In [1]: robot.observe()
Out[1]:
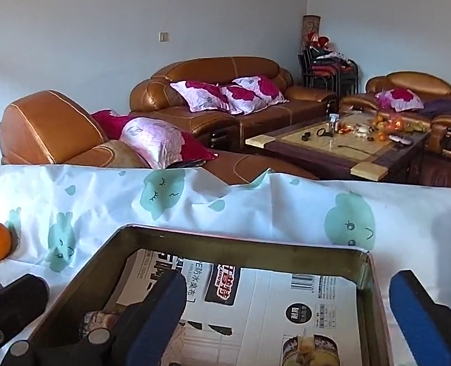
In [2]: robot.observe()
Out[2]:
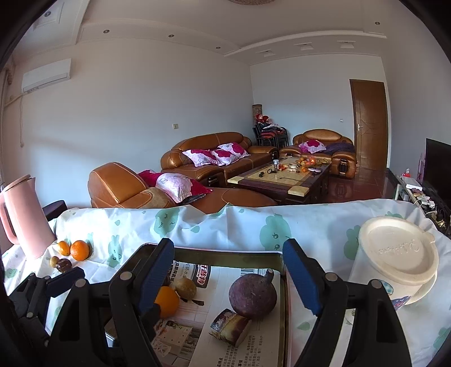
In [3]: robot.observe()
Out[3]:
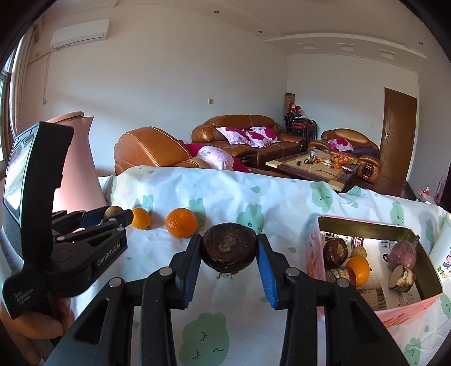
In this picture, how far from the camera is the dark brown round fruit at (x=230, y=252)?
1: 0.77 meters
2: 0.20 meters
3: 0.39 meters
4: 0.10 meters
4
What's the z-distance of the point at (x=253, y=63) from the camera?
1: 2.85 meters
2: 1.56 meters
1
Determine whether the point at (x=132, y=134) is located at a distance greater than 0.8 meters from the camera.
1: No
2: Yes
2
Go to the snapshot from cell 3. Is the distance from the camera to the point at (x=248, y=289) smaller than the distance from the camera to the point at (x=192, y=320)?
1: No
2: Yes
1
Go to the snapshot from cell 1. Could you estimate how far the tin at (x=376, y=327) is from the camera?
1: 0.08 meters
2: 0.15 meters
2
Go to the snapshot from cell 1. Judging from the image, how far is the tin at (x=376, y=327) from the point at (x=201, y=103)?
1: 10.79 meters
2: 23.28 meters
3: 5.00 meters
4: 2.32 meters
4
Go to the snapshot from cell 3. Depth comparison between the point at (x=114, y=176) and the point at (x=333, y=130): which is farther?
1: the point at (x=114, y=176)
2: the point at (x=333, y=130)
2
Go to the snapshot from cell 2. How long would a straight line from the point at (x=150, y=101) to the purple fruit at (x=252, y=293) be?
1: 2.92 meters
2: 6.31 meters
1
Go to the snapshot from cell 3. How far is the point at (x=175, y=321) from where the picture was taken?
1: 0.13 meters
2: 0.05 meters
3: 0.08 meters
1
